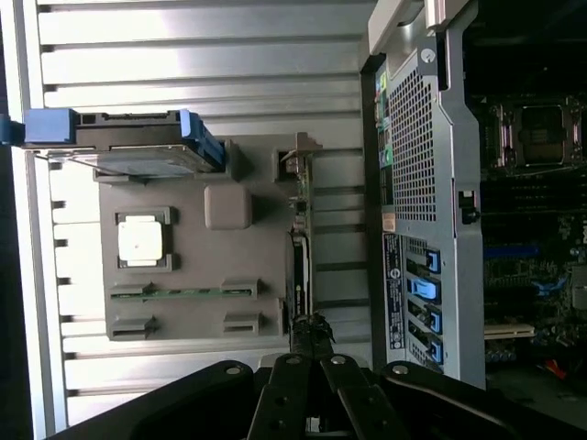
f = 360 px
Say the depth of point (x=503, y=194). approximately 36.1 centimetres
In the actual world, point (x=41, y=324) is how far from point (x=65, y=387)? approximately 7.2 centimetres
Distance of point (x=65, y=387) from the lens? approximately 37.9 centimetres
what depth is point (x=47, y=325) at approximately 37.4 centimetres
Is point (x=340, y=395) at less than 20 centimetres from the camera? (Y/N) Y
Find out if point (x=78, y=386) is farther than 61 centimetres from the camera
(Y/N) N
